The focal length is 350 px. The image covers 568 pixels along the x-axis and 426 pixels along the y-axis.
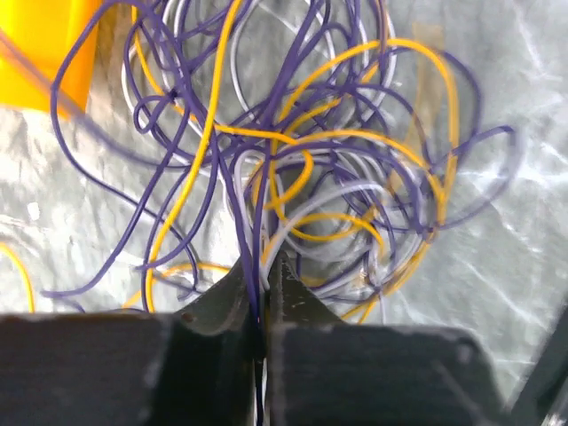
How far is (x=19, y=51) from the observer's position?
0.365 ft

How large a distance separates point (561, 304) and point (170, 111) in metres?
0.201

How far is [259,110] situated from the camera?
0.149 meters

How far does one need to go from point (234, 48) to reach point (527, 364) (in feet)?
0.664

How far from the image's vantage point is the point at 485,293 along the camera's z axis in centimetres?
16.2

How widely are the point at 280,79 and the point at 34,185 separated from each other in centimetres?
12.8

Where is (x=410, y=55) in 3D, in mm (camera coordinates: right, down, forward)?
(53, -66, 143)

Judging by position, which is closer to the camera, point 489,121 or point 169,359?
point 169,359

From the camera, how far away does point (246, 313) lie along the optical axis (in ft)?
0.263

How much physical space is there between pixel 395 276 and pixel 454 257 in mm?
28

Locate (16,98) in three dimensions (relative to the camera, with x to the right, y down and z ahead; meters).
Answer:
(-0.088, -0.039, 0.114)

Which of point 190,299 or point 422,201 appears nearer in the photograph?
point 422,201

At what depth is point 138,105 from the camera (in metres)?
0.154

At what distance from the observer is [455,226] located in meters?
0.156

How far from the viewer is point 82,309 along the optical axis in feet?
0.584

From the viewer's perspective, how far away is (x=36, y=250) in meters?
0.173

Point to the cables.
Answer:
(293, 159)

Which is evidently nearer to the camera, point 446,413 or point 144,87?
point 446,413
